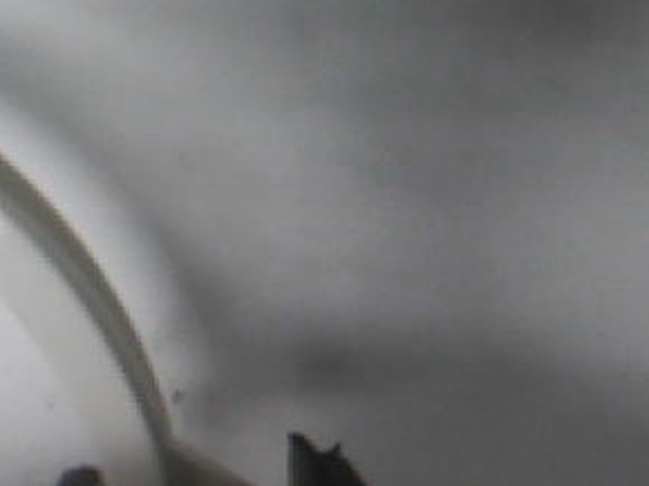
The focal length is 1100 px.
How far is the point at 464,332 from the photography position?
147 millimetres

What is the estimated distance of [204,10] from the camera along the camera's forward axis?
13.9 cm

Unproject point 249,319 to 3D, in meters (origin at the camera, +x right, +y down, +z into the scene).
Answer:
(-0.010, 0.010, 0.146)

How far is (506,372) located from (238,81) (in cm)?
5.2

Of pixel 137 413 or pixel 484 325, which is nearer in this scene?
pixel 137 413

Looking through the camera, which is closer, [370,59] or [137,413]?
[137,413]

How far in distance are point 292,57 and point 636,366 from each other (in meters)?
0.059

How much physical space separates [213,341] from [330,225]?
0.022m

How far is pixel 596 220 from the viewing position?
145mm

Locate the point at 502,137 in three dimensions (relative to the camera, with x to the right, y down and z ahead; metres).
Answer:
(0.022, -0.013, 0.143)

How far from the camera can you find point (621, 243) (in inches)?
5.72

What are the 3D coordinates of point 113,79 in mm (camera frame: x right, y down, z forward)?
(-27, -21, 140)

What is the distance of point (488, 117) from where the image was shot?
142mm

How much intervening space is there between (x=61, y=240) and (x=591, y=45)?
7.2 centimetres

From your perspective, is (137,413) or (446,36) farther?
(446,36)

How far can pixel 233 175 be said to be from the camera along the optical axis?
14.3cm

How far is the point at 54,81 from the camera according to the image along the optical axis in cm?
14.0

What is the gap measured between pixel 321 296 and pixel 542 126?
35 millimetres

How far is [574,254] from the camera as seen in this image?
0.145m

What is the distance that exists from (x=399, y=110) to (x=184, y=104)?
27 millimetres

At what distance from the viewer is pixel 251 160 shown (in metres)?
0.142
